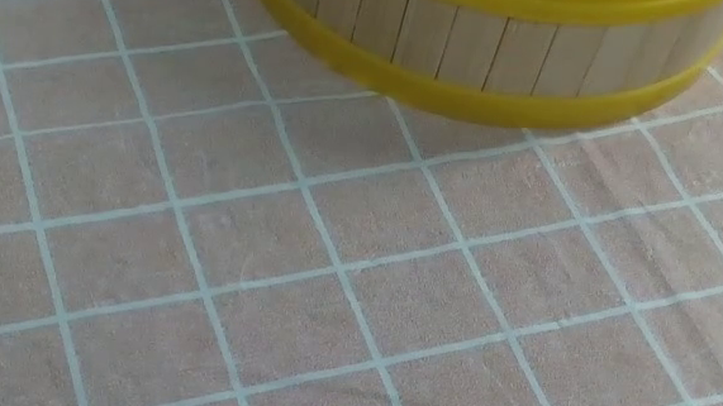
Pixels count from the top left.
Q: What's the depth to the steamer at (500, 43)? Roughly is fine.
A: Depth: 44 cm.
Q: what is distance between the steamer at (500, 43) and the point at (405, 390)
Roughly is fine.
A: Estimated: 14 cm.
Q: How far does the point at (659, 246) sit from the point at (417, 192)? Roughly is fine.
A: It's about 9 cm.
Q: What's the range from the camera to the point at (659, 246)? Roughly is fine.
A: 45 cm, roughly.
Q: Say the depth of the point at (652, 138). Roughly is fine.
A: Maybe 49 cm.
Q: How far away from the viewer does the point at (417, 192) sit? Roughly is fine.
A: Maybe 44 cm.
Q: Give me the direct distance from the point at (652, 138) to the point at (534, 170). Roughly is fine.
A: I'd say 6 cm.
